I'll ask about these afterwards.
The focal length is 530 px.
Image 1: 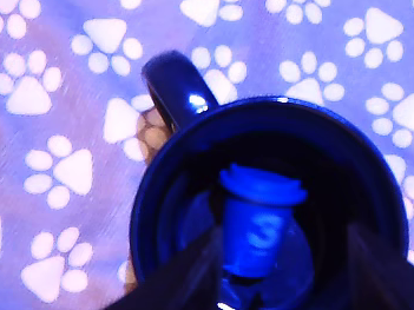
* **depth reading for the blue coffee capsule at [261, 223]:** 20 cm
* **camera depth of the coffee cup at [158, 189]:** 17 cm
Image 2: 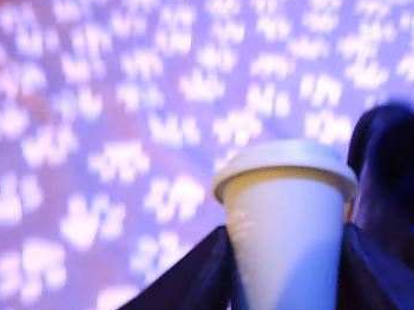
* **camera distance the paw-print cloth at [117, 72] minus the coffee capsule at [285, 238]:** 28 cm
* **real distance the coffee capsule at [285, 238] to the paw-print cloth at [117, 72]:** 30 cm
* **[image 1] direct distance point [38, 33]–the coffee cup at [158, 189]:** 14 cm
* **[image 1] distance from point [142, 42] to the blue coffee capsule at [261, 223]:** 12 cm
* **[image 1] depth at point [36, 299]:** 24 cm
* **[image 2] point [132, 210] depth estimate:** 30 cm
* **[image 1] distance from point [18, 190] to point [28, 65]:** 6 cm
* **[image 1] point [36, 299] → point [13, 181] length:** 5 cm
